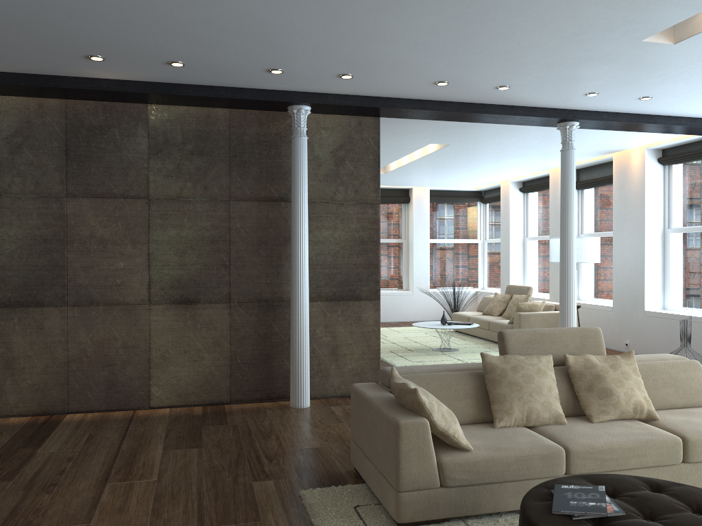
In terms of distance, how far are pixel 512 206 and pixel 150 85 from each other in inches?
346

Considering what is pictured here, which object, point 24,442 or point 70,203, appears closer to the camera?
point 24,442

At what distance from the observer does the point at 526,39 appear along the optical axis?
433 centimetres

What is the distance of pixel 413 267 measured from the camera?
44.6 ft

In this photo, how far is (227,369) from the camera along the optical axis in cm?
596

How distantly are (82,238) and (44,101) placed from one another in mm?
1287

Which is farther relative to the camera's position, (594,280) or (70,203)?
(594,280)

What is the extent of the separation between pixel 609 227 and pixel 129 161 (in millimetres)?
7692

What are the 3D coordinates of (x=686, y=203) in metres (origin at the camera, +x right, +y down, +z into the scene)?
(4.67, -0.83, 8.46)

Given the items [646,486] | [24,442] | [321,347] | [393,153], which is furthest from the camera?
[393,153]

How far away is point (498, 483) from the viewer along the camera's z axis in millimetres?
3321

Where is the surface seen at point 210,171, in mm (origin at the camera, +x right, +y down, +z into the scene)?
(-1368, -889, 5904)

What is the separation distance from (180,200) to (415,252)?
836 centimetres

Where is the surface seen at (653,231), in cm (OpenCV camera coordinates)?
(436, -45, 876)

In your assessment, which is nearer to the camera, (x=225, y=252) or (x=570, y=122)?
(x=225, y=252)

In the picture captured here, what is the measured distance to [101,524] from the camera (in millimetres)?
3283

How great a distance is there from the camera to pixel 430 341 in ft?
33.8

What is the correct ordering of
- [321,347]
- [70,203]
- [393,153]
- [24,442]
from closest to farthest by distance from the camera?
[24,442] < [70,203] < [321,347] < [393,153]

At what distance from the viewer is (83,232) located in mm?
5627

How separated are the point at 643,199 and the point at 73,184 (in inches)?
294

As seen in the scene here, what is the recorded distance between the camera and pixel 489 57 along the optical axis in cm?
473

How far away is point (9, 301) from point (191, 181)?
1951 mm

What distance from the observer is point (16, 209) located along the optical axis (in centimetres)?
549
